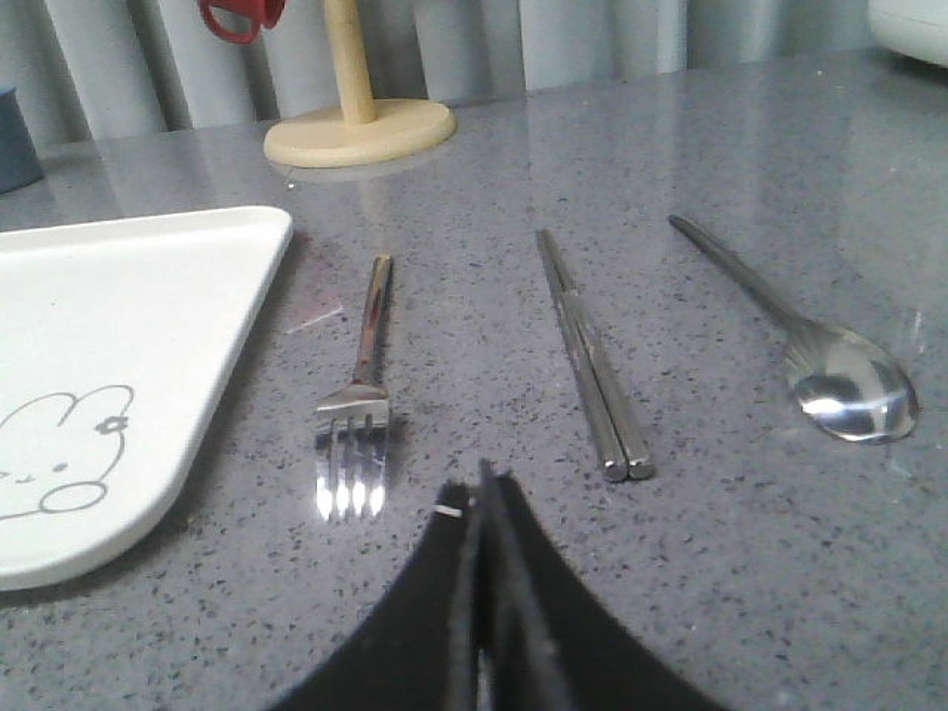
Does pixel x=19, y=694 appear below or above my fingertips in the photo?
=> Below
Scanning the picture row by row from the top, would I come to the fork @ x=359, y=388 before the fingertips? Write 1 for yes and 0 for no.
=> 1
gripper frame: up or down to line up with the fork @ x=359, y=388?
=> Down
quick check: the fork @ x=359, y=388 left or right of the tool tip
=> Left
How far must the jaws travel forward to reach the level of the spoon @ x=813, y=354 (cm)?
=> 14.2 centimetres
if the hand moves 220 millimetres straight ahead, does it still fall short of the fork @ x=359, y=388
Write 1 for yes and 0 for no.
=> 0
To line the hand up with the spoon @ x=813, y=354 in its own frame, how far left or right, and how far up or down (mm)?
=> Right: 117 millimetres, then down: 25 millimetres
